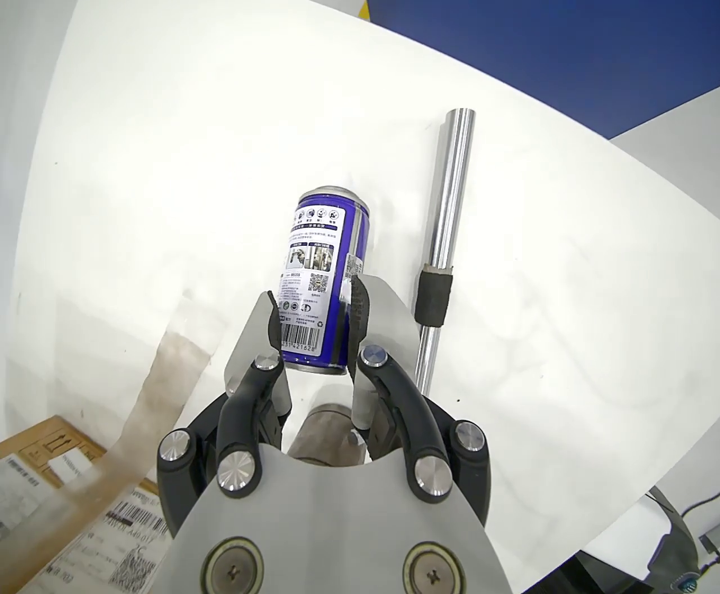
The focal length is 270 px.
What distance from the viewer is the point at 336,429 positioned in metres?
0.176

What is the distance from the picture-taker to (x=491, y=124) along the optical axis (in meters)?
0.149

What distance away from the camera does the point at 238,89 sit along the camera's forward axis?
179 mm

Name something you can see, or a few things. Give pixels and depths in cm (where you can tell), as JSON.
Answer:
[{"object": "shiny metal rod", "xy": [449, 208], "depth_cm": 15.1}, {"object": "blue spray can", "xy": [325, 247]}]

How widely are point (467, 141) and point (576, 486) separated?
24.3cm

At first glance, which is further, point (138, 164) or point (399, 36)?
point (138, 164)

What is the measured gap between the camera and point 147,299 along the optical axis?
23.1cm

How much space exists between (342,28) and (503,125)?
11.4 cm

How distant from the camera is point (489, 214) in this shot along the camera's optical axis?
0.158 meters

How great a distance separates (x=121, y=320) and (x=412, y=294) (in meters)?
0.256

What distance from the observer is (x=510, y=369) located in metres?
0.169

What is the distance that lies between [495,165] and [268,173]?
14.6 centimetres

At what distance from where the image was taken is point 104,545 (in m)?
0.202

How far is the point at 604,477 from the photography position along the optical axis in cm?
16.3

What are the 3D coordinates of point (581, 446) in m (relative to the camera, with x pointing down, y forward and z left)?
(0.107, 0.165, -0.162)

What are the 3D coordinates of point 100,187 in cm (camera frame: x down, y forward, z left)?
(-8.6, 22.2, 20.7)
